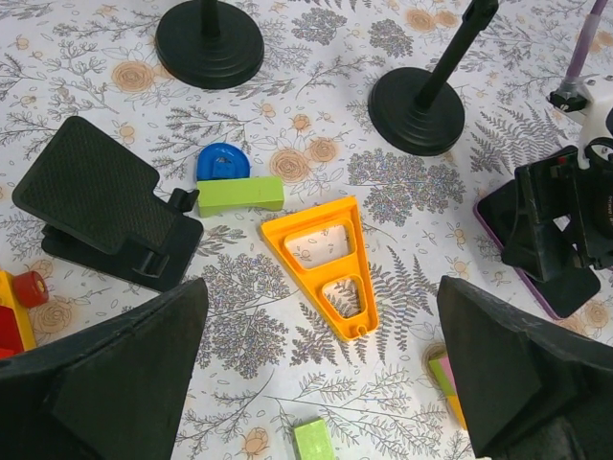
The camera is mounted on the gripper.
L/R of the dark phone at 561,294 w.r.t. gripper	right
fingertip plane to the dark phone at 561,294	13.9 cm
